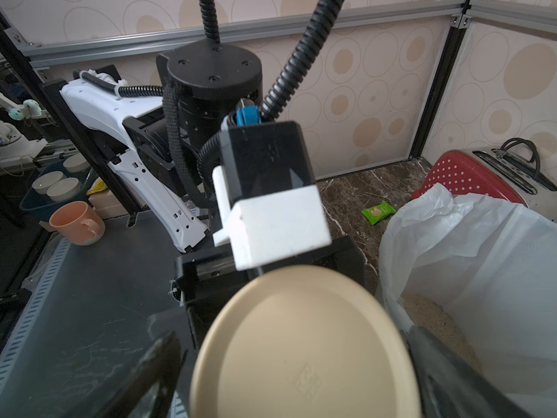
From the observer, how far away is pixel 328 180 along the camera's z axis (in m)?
0.800

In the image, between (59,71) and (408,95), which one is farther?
(408,95)

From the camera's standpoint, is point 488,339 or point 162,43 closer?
point 488,339

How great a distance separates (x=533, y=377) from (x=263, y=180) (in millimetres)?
445

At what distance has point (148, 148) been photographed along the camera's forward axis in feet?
0.748

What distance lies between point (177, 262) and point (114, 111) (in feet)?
0.714

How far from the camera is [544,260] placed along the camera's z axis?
28.8 centimetres

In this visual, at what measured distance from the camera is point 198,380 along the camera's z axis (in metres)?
0.075

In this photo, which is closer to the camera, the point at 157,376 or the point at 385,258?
the point at 157,376

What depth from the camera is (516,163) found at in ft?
1.702

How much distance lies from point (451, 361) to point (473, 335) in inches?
19.33

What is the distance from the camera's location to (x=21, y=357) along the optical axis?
1.746ft

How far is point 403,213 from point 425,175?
58.0 cm

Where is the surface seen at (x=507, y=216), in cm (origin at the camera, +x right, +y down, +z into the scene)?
(31.6, 0.9, 30.1)

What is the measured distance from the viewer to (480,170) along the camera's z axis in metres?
0.487

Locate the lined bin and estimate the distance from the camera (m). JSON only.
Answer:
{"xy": [503, 260], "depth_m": 0.331}

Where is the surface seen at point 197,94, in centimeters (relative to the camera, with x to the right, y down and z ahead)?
(-4.6, -6.1, 13.7)

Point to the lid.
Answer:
(304, 347)

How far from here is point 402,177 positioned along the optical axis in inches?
30.44
